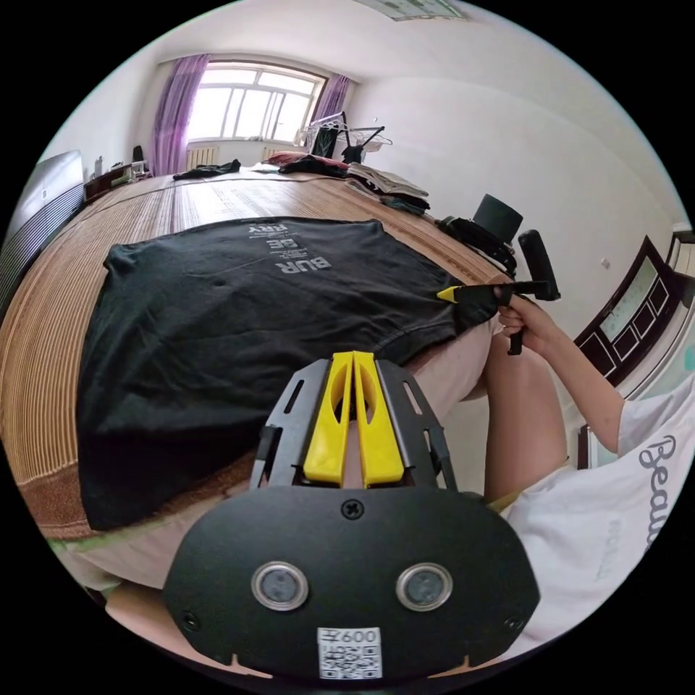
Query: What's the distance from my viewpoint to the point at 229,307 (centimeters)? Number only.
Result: 23.3
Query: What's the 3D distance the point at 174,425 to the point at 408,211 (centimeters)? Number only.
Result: 145.7
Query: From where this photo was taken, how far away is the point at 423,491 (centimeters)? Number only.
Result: 5.0
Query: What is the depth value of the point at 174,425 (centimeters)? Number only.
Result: 12.5
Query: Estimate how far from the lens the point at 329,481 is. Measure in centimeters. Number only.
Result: 6.2
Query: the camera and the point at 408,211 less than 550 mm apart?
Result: No.
